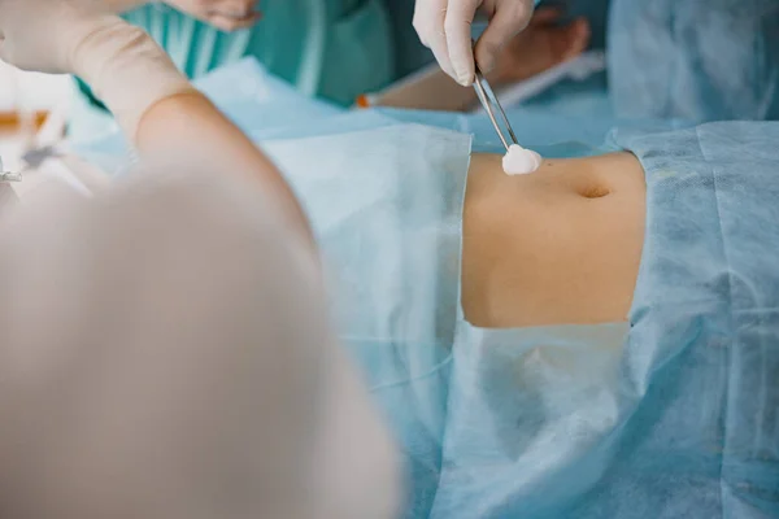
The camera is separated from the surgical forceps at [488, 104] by 1.25 meters.
